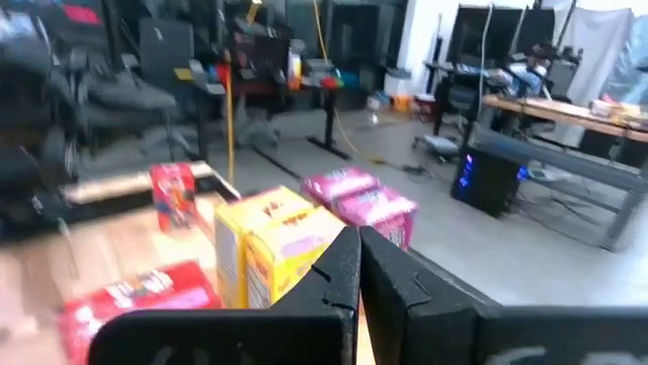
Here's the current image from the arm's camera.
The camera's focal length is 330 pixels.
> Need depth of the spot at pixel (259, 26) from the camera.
About 233.6 centimeters.
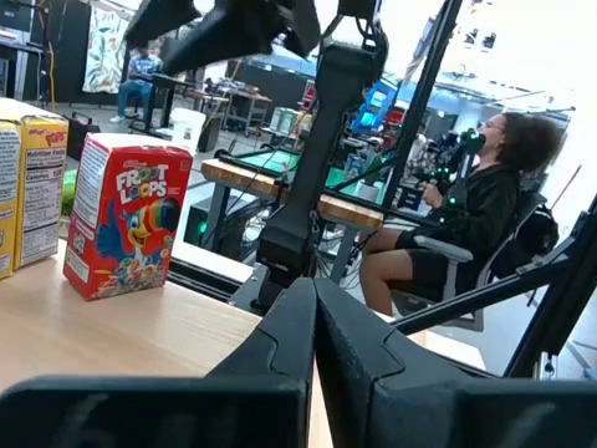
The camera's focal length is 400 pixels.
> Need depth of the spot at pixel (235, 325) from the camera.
About 33.9 centimeters.
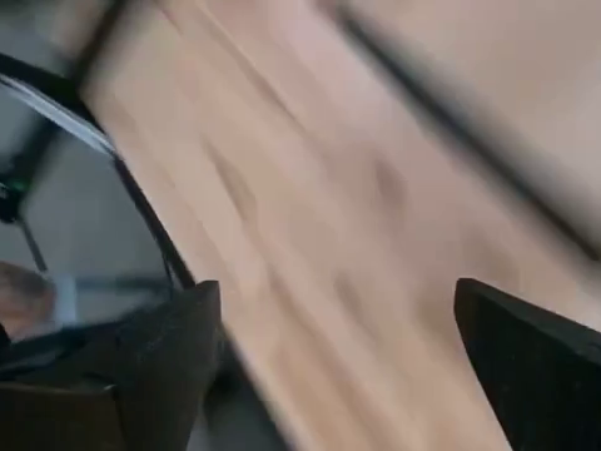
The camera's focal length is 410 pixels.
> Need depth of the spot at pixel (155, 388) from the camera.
About 7.0 centimeters.
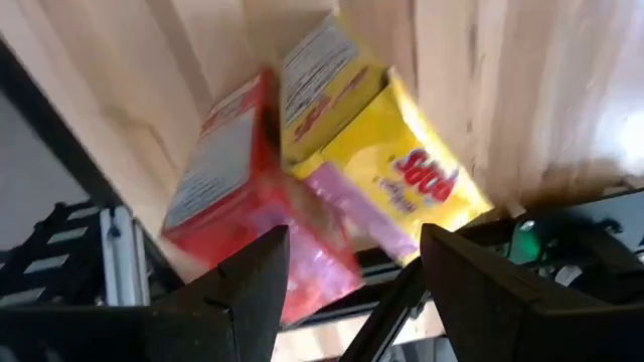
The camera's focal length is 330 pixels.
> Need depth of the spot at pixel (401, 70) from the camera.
About 20.6 centimeters.
